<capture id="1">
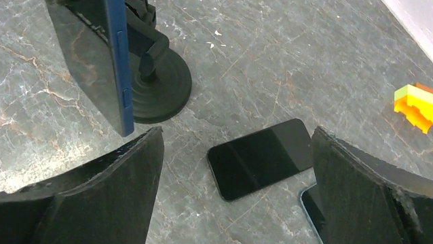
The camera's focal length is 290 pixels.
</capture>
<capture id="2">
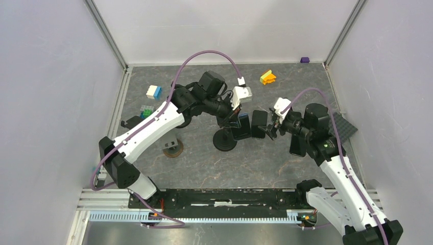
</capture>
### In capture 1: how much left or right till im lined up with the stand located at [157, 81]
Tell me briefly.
About 10.6 cm to the left, I think.

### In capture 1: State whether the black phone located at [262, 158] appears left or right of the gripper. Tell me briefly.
right

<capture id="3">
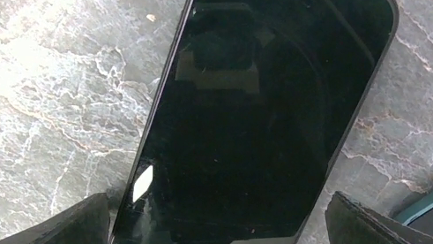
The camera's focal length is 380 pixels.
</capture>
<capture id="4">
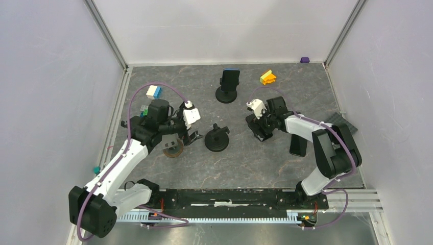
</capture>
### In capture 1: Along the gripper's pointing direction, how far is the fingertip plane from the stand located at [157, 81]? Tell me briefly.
Roughly 17.8 cm ahead of the tips.

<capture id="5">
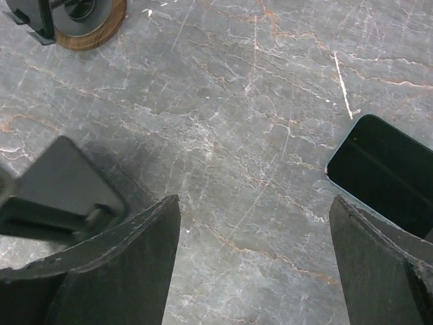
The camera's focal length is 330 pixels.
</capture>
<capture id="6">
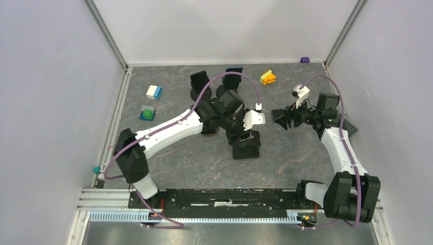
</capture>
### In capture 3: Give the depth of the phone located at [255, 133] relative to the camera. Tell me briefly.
It's 14.4 cm away.

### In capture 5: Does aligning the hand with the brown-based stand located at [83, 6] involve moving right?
nope

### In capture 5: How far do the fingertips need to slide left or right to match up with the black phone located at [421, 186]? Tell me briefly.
It's 13.6 cm to the right.

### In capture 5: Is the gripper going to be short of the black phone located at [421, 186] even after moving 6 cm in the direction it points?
yep

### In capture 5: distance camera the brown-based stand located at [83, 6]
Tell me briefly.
About 35.0 cm from the camera.

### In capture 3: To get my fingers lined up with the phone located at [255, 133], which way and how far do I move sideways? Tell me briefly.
That's 1.4 cm to the right.

